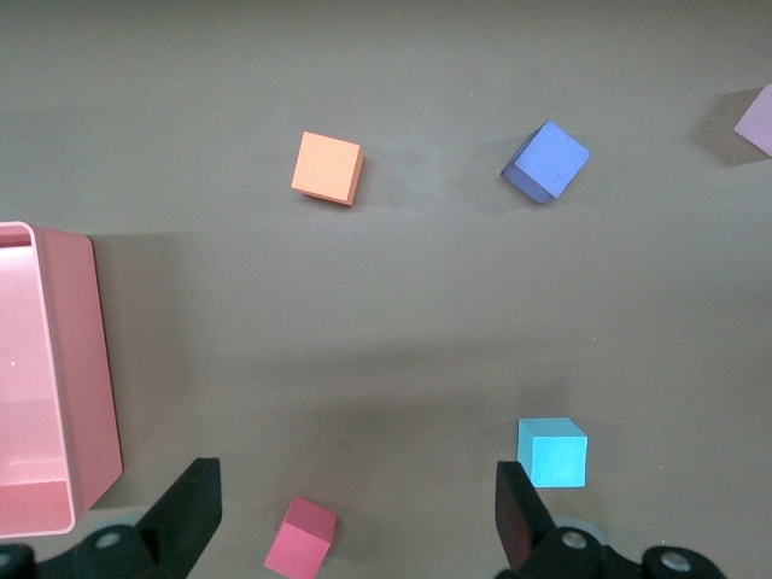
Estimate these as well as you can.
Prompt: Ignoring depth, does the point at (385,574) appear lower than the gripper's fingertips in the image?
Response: Yes.

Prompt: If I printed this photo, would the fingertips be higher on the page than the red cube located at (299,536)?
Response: Yes.

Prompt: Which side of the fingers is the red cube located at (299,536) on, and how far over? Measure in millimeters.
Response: Lining my fingers up with the red cube located at (299,536) takes a sideways move of 92 mm to the left.

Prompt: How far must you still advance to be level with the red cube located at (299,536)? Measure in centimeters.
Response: To be level with the red cube located at (299,536), the gripper must still advance 33.9 cm.

